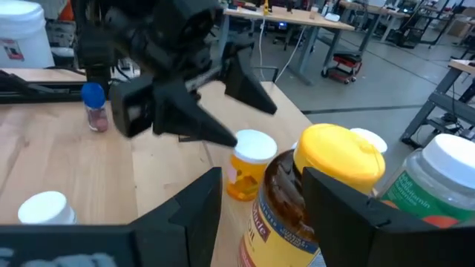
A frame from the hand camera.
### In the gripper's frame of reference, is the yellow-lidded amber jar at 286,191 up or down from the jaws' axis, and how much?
2.5 cm down.

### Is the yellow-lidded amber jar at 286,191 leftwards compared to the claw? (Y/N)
N.

